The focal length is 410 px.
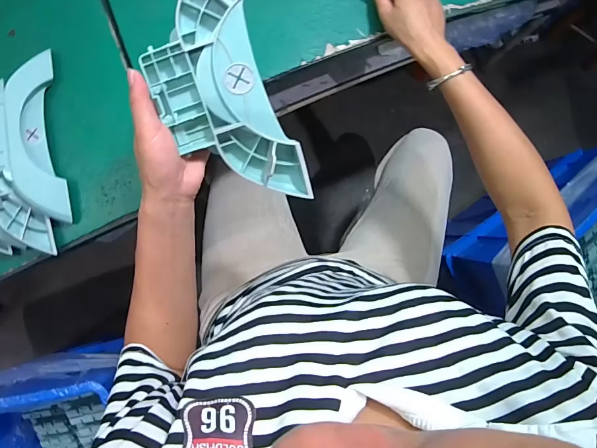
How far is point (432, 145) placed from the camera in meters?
0.715

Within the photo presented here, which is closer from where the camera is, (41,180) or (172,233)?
(172,233)

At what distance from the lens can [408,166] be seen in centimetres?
71.0

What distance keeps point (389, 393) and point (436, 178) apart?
0.502m

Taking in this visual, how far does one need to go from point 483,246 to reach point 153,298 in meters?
0.725

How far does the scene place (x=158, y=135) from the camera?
32.8 cm

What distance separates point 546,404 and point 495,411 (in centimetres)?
3.8

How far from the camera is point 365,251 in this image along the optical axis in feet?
2.156

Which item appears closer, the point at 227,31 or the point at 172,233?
the point at 227,31

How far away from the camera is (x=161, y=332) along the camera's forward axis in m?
0.385

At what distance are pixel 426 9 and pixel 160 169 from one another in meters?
0.347

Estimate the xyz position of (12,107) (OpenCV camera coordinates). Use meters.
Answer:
(-0.363, -0.153, 0.412)

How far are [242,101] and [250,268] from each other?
1.104ft

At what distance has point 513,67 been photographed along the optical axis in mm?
1204

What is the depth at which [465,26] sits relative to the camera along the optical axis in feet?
2.168

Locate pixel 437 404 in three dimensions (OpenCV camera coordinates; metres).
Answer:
(0.098, 0.120, 0.244)

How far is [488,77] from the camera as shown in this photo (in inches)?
48.61

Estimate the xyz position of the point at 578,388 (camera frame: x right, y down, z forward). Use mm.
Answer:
(198, 109, 212)

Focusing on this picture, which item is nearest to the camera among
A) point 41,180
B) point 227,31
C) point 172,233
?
point 227,31

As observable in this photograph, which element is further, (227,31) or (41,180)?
(41,180)

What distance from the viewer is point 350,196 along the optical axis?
121.8cm

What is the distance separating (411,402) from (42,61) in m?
0.584

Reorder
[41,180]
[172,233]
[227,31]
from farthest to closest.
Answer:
1. [41,180]
2. [172,233]
3. [227,31]
